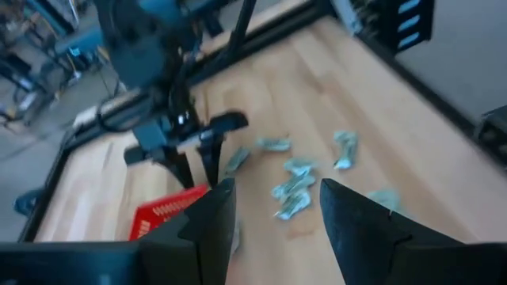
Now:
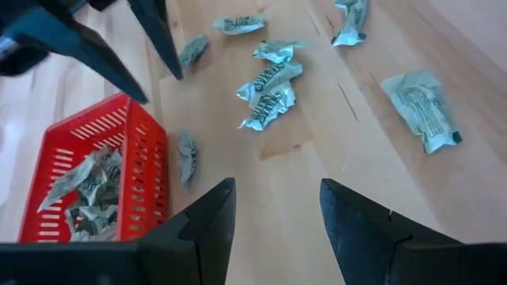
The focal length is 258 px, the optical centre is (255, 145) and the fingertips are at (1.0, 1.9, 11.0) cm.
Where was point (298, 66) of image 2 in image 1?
[312, 178]
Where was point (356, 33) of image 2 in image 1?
[349, 161]
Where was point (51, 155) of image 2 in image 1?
[137, 225]
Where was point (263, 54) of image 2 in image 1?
[289, 167]
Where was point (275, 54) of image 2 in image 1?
[298, 169]
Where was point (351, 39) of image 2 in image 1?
[346, 165]
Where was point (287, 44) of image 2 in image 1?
[306, 163]
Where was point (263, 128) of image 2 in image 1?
[289, 218]
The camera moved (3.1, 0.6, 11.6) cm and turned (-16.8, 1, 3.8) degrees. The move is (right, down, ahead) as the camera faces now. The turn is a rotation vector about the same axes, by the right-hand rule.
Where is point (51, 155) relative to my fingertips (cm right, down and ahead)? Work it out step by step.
In image 1: (137, 225)
Lens distortion: small
Corrected for the turn = (137, 225) rotated by (16.8, -1, -3.8) degrees = (140, 155)
Disparity in x = 140 - 51 = 89 px
Pixels from centre = 140 - 255 = -115 px
Depth = (focal length × move right - pixels from centre × move ahead) / disparity = (258 × 3.1 - (-115) × 11.6) / 89 = (799.8 - (-1334)) / 89 = 2133.8 / 89 = 24.0 cm
Right of the camera ≈ -19.3 cm
Down from the camera ≈ 1.0 cm
From the fingertips = (right, down, depth) - fingertips = (-19.3, 1.0, 24.0) - (1.0, 1.9, 11.0) = (-20.3, -0.9, 13.0) cm
Is that point where the fingertips would close? no
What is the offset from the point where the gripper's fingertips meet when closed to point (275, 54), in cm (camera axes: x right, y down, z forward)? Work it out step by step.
In image 1: (298, 169)
Lens distortion: small
Corrected for the turn = (298, 169) rotated by (16.8, -1, -3.8) degrees = (293, 90)
Disparity in y = 90 - 54 = 36 px
Pixels from centre = 90 - 145 = -55 px
Depth = (focal length × move down - pixels from centre × move ahead) / disparity = (258 × 0.6 - (-55) × 11.6) / 36 = (154.8 - (-638)) / 36 = 792.8 / 36 = 22.0 cm
Right of the camera = (x - centre x) × depth / focal length = (275 - 255) × 22.0 / 258 = 1.7 cm
Down from the camera = (y - centre y) × depth / focal length = (54 - 145) × 22.0 / 258 = -7.8 cm
From the fingertips = (right, down, depth) - fingertips = (1.7, -7.8, 22.0) - (1.0, 1.9, 11.0) = (0.7, -9.7, 11.0) cm
Is that point where the fingertips would close? no
